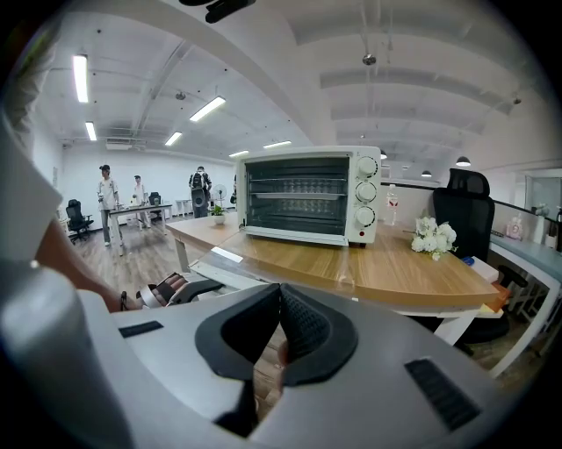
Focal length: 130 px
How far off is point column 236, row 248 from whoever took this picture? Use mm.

337 mm.

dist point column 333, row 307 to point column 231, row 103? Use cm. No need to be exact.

442 cm.

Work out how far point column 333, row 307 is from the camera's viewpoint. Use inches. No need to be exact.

3 in.

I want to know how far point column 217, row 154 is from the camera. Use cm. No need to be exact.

559 cm.

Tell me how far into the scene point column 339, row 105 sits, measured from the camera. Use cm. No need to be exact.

281 cm.

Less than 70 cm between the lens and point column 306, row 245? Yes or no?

Yes.

